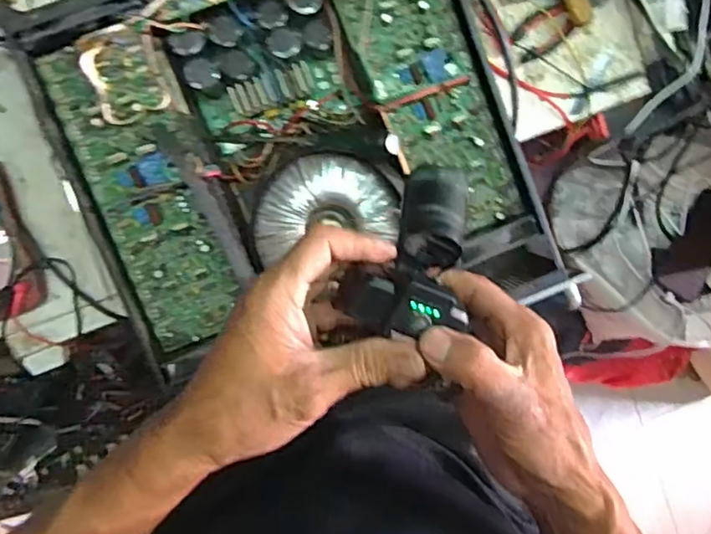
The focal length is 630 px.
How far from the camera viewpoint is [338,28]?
683mm

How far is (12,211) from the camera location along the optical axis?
0.715 meters

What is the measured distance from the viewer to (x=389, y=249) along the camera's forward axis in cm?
37.2

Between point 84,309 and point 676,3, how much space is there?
30.85 inches

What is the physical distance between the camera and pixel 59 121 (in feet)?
2.093

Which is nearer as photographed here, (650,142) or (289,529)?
(289,529)

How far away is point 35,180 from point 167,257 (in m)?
0.220

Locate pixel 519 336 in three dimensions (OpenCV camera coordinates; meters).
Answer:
(0.100, 0.040, 0.370)

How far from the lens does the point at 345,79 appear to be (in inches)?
27.39

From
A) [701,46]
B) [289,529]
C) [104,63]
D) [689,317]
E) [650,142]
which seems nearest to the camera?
[289,529]

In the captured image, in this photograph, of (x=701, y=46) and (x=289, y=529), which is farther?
(x=701, y=46)

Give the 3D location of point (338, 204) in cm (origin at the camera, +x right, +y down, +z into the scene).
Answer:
(-1.5, -6.9, 66.8)

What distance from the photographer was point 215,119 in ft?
2.381

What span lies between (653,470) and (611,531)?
4.239ft

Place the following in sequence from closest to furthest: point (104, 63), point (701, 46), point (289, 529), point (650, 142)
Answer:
point (289, 529)
point (104, 63)
point (701, 46)
point (650, 142)

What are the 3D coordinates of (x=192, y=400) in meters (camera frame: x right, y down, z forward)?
(-0.083, 0.068, 0.342)

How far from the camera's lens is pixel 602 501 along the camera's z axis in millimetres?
352

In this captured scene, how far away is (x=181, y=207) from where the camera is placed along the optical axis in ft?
2.137

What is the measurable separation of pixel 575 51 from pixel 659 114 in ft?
0.437

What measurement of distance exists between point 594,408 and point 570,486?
1.219 m

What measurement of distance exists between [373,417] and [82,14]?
1.506ft

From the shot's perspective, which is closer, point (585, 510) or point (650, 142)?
point (585, 510)

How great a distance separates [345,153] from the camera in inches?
25.15
